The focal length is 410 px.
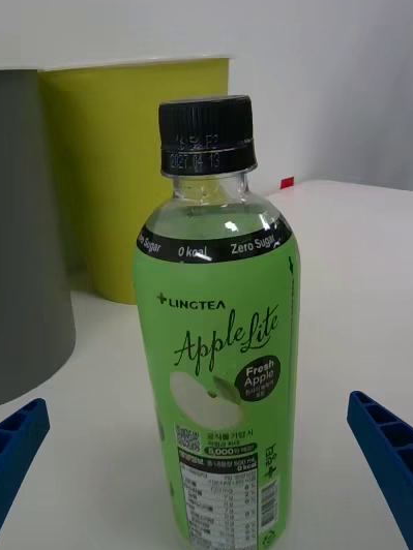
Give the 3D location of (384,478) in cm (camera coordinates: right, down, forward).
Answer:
(4.9, 5.6, 10.9)

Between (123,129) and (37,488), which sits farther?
(123,129)

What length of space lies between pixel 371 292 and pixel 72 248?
0.356 metres

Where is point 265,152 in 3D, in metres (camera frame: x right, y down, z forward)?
(0.105, -0.219, 0.737)

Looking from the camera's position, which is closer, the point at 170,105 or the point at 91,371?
the point at 170,105

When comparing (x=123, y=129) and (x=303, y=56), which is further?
(x=303, y=56)

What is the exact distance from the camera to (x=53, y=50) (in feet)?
1.475

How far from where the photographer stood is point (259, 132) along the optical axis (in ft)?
2.337

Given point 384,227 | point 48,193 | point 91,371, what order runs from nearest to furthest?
1. point 48,193
2. point 91,371
3. point 384,227

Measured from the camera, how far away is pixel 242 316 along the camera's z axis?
0.131 metres

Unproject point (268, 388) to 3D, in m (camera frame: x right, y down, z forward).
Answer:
(0.023, 0.042, 0.149)

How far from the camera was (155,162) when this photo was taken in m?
0.360

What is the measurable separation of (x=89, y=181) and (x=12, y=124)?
0.115 meters

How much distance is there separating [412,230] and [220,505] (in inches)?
20.28

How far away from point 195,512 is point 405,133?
41.44 inches

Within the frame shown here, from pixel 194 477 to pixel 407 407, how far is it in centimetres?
18.0

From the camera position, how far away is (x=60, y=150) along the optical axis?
36.7cm

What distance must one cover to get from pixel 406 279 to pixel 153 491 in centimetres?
35.0

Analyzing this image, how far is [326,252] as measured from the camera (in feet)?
1.714

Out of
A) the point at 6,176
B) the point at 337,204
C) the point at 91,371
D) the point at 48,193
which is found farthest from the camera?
the point at 337,204

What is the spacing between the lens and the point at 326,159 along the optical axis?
85.1 centimetres

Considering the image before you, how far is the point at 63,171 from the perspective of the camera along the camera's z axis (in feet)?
1.256

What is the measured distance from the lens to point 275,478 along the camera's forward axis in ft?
0.573
